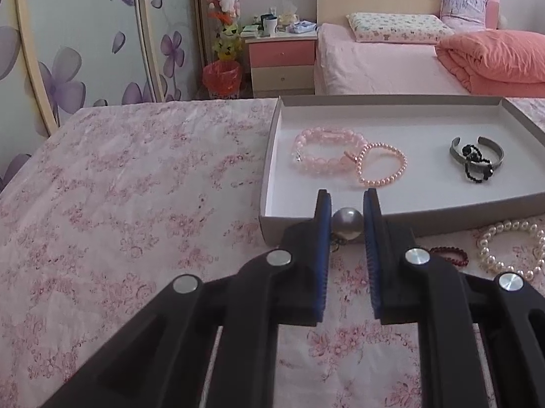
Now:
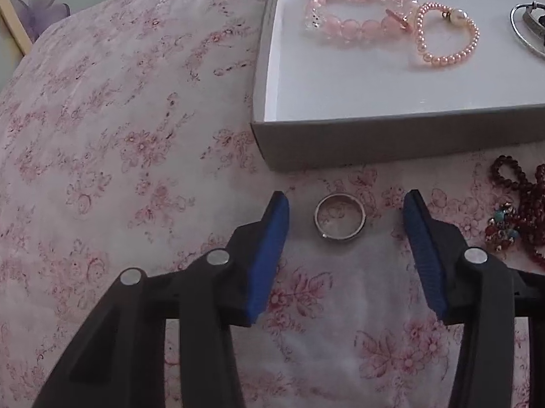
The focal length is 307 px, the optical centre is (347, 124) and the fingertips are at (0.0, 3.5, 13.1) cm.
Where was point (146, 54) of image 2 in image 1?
[179, 162]
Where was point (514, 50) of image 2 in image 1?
[439, 172]
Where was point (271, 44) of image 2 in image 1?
[270, 170]
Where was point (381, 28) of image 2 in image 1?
[340, 164]
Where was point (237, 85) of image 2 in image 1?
[246, 195]
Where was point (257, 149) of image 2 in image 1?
[260, 232]
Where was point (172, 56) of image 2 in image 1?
[200, 168]
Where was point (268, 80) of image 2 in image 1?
[267, 194]
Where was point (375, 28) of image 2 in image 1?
[335, 163]
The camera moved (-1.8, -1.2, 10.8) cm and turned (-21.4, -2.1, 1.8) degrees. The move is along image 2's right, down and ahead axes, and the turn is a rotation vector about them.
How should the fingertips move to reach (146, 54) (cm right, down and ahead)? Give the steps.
In image 1: (179, 162)
Lens distortion: too large to triangulate
Depth by eye: about 19.9 cm
Right of the camera: about -15.9 cm
Down from the camera: about -5.5 cm
Offset = (right, down, depth) - fingertips = (-15.9, -5.5, 19.9) - (0.0, 3.5, 13.1) = (-15.9, -9.0, 6.8) cm
Between the fingers? no
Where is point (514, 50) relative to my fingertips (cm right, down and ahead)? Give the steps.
In image 1: (439, 172)
Lens distortion: too large to triangulate
Depth by eye: about 19.4 cm
Right of the camera: about 12.2 cm
Down from the camera: about -5.4 cm
Offset = (right, down, depth) - fingertips = (12.2, -5.4, 19.4) - (0.0, 3.5, 13.1) = (12.2, -8.9, 6.3) cm
Between the fingers? no
